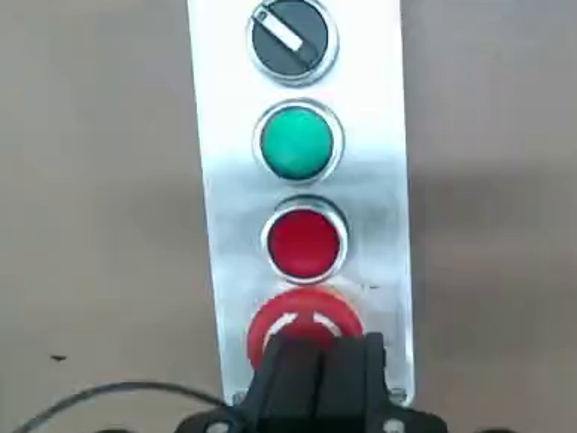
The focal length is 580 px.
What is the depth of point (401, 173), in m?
0.199
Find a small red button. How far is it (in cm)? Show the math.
Location: (303, 242)
Edges: (267, 244), (340, 244)
Size in pixels = 340 - 267 = 73 px
Real size ~ 2.4 cm
Distance from the camera = focal length * real size / size in pixels = 580 * 2.4 / 73 = 19.1 cm
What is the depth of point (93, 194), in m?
0.271
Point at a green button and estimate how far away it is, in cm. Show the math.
Location: (295, 135)
Edges: (297, 106), (297, 179)
Size in pixels = 179 - 106 = 73 px
Real size ~ 2.4 cm
Distance from the camera = focal length * real size / size in pixels = 580 * 2.4 / 73 = 19.1 cm
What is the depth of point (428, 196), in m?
0.267
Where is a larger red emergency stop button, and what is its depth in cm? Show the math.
Location: (316, 314)
Edges: (248, 337), (347, 305)
Size in pixels = sqrt((347 - 248)**2 + (337 - 305)**2) = 104 px
Real size ~ 3.4 cm
Distance from the camera = focal length * real size / size in pixels = 580 * 3.4 / 104 = 19.0 cm
